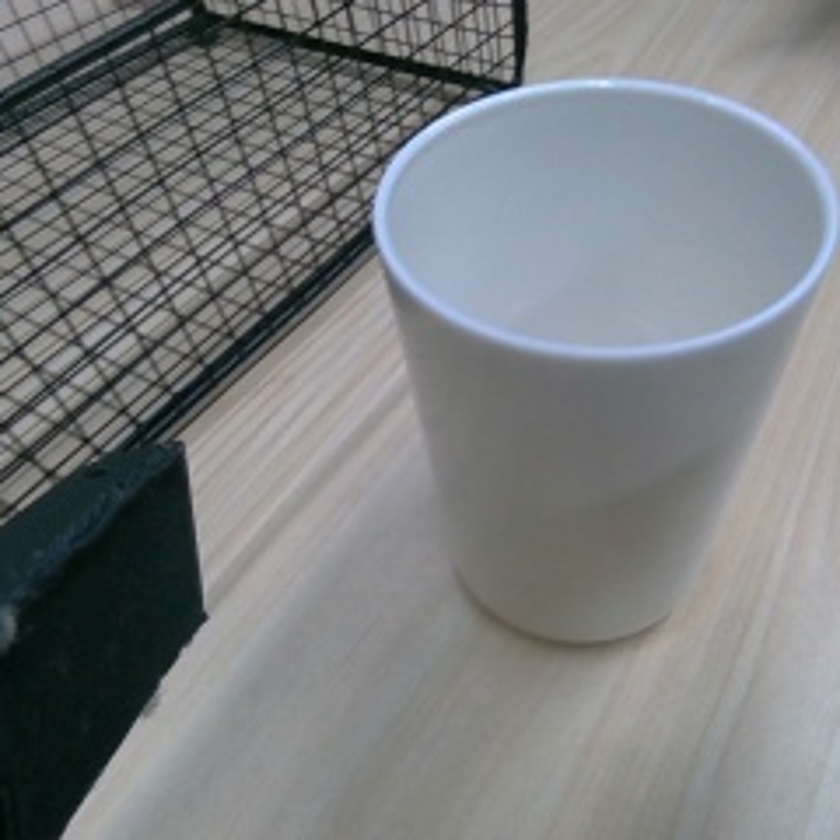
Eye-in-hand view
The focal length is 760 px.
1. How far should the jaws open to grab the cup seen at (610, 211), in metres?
Approx. 0.063 m.
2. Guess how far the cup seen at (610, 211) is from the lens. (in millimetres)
Approx. 153 mm.
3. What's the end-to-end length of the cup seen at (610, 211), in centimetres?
Approx. 10.7 cm.
